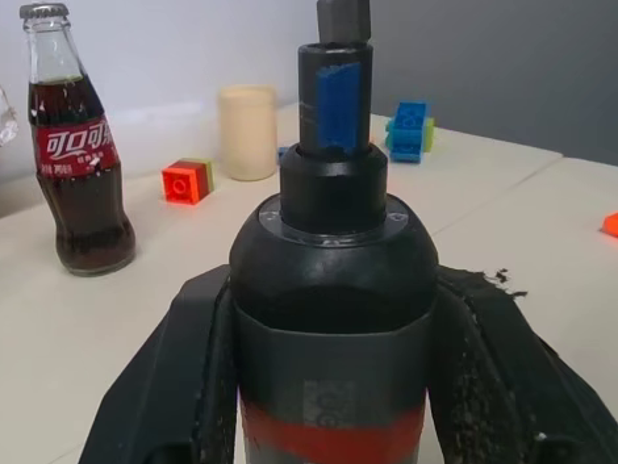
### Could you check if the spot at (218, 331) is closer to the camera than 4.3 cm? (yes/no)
No.

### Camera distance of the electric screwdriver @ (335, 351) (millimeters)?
Around 74 mm.

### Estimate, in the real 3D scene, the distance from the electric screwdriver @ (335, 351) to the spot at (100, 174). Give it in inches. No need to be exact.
That's roughly 13 in.

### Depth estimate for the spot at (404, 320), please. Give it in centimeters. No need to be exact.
8 cm from the camera.

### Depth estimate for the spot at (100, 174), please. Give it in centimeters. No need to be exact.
36 cm from the camera.

